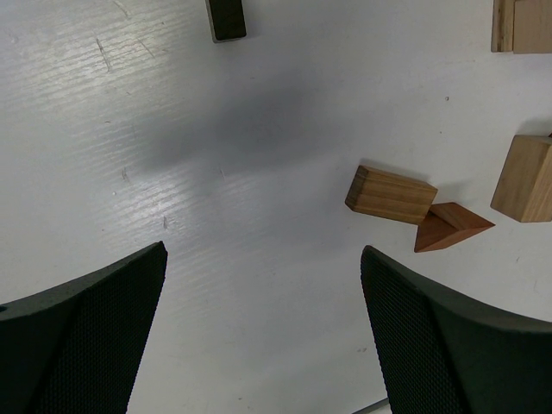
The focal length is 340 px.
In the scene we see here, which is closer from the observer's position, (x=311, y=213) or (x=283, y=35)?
(x=283, y=35)

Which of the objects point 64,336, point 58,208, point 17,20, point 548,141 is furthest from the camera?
point 548,141

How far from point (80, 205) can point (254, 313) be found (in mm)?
145

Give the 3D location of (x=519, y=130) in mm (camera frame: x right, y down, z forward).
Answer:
(183, -59, 250)

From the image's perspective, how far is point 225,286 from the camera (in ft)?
0.812

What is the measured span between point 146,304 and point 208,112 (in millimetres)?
116

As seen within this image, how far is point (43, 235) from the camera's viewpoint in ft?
0.668

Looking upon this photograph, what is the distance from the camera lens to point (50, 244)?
0.206m

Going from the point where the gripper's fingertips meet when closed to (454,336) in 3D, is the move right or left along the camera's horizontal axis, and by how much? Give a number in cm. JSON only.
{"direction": "right", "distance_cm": 4.3}

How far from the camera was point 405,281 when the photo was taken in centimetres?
10.0

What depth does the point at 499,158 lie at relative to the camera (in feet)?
0.840

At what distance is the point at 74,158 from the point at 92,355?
0.136 metres

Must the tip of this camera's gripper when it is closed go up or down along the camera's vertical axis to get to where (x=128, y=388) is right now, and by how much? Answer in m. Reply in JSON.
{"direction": "down", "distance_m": 0.043}

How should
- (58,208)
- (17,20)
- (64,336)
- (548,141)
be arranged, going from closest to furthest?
(64,336) < (17,20) < (58,208) < (548,141)

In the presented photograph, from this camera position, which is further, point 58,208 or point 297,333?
point 297,333

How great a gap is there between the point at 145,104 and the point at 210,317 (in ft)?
0.519

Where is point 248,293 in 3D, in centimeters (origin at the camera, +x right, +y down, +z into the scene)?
(-2.0, 6.4, 25.5)

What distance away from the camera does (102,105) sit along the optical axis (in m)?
0.182

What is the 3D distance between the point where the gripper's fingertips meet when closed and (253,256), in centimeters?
9.5

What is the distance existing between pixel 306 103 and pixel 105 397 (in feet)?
0.577

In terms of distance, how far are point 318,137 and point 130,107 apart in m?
0.113

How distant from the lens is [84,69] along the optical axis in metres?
0.174

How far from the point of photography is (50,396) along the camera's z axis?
7.6cm

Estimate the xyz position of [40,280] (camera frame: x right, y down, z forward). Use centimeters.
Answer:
(-15.0, 4.6, 21.5)

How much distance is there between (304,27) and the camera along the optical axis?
0.619 feet

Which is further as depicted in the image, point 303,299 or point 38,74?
point 303,299

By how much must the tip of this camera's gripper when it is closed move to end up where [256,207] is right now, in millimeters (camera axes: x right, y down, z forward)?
(-6, -19, 78)
